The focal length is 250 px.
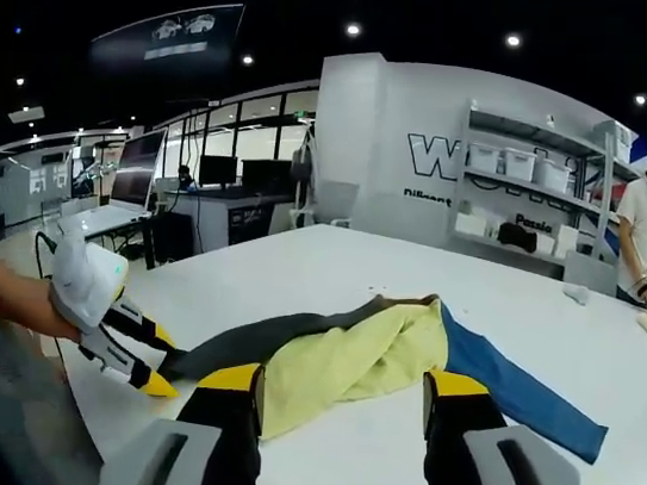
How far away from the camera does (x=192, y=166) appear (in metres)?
4.648

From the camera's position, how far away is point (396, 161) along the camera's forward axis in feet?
8.450

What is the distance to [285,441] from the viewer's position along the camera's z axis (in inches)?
7.42

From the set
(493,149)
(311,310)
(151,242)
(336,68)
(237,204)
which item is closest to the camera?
(311,310)

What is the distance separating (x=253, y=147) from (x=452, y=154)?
122.32 inches

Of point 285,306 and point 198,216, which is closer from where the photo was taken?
point 285,306

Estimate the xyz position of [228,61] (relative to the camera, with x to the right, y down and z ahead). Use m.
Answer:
(-1.527, -2.889, 3.024)

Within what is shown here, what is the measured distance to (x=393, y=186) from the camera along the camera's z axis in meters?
2.640

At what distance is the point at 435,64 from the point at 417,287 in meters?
2.821

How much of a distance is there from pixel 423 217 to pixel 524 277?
0.704 metres

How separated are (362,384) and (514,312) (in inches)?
18.37

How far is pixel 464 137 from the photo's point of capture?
1688 millimetres

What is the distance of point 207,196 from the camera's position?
2280 millimetres

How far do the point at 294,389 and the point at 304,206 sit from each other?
2576 mm

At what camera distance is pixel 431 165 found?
7.899 ft

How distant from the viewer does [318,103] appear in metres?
2.608

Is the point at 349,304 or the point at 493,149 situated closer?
the point at 349,304

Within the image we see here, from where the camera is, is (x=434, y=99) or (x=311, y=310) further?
(x=434, y=99)

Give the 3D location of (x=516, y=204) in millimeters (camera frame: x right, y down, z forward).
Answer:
(1982, -430, 2030)

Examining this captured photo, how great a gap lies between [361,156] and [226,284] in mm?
2295

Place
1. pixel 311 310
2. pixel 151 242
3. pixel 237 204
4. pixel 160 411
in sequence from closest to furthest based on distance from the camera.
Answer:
pixel 160 411 → pixel 311 310 → pixel 151 242 → pixel 237 204

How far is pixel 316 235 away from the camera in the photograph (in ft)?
3.396

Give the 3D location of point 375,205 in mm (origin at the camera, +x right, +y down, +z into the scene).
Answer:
(304, -217, 1441)
